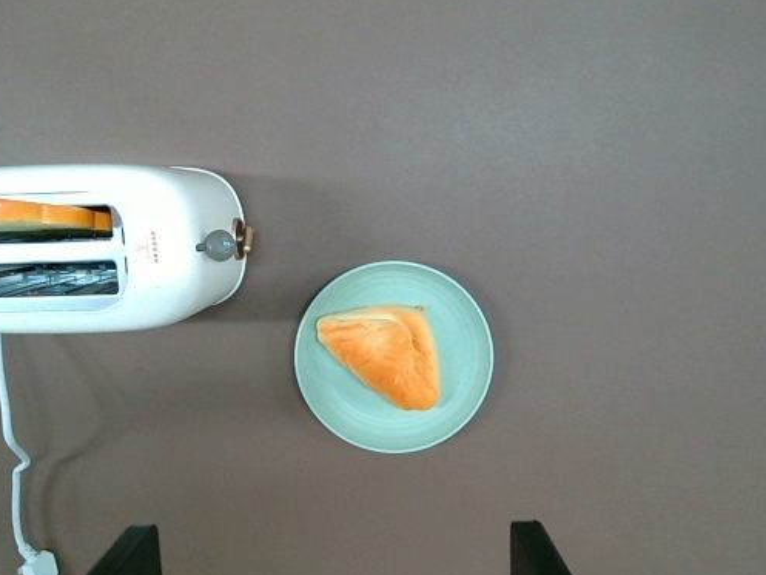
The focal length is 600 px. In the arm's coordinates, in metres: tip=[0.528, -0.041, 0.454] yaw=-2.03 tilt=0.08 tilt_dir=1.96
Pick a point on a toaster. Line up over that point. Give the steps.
Toaster: pixel (171, 255)
Spot straight below the gripper: (392, 284)
Error right in the picture: about -0.160 m
Error up in the picture: about 0.046 m
Picture right, in the arm's axes = (cos(yaw), sin(yaw)) = (cos(-2.03), sin(-2.03)) = (-0.443, -0.896)
Picture up, in the arm's axes = (-sin(yaw), cos(yaw)) = (0.896, -0.443)
Move = error right * picture right + error up * picture up = -0.160 * (-0.443, -0.896) + 0.046 * (0.896, -0.443) = (0.112, 0.123) m
New position = tip + move = (0.528, -0.041) + (0.112, 0.123) = (0.640, 0.082) m
Distance to move = sqrt(0.112^2 + 0.123^2) = 0.166 m
Lined up to begin with (within 0.02 m)? 0.166 >= 0.02, so no
